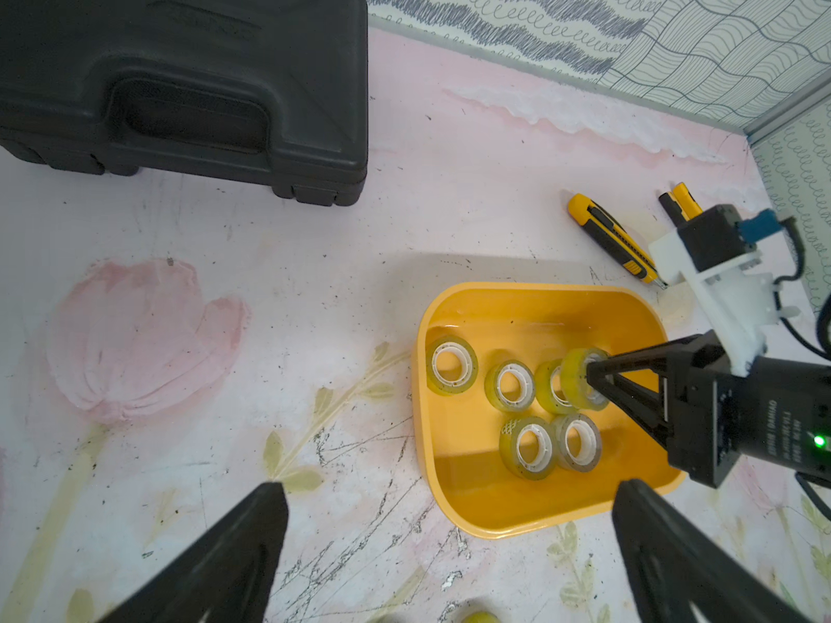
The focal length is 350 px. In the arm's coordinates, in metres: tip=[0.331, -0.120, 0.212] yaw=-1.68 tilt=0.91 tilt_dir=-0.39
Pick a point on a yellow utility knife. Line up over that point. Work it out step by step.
Yellow utility knife: at (611, 237)
Going straight down, the gripper lands at: (364, 473)
Offset right in the picture: about 0.257 m
Offset up in the picture: about 0.231 m
Picture right, in the arm's axes = (cos(yaw), sin(yaw)) = (cos(-1.68), sin(-1.68)) = (-0.109, -0.994)
Picture up, in the arm's axes = (-sin(yaw), cos(yaw)) = (0.994, -0.109)
Move = offset right * picture right + offset up * picture up = 0.257 * (-0.109, -0.994) + 0.231 * (0.994, -0.109) = (0.202, -0.281) m
Target = tip + move = (0.331, -0.120) + (0.202, -0.281) = (0.533, -0.401) m
Distance to move = sqrt(0.202^2 + (-0.281)^2) = 0.346 m
Lined up to begin with (within 0.02 m)? 0.346 >= 0.02, so no
